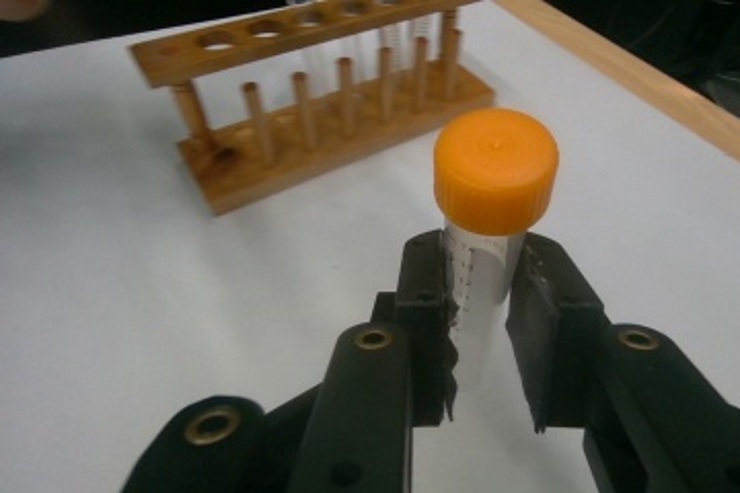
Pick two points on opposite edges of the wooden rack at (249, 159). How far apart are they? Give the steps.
Real span ≈ 19.4 cm
Edge pixels: (187, 127), (456, 59)
Span in the image = √((456 − 187)² + (127 − 59)²) = 277 px
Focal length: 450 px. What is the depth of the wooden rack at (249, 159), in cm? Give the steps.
Distance = focal length × real span ÷ span in the image = 450 × 19.4 ÷ 277 = 31.5 cm
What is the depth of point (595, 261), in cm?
28.6
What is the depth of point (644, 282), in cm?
27.8
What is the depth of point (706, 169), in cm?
35.2
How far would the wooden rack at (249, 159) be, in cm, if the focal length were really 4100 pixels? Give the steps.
Distance = focal length × real span ÷ span in the image = 4100 × 19.4 ÷ 277 = 287.1 cm
